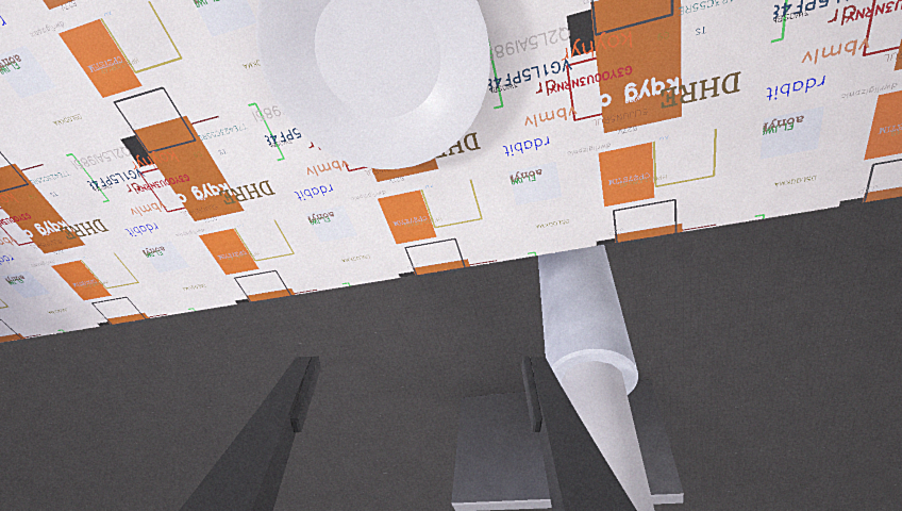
forward TCP travel left to pixel (161, 111) (centimeters): 29.8
forward TCP travel left to pixel (534, 168) (centimeters): 27.2
forward TCP travel left to the plate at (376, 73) (centimeters): 27.4
forward TCP travel left to pixel (110, 2) (centimeters): 29.3
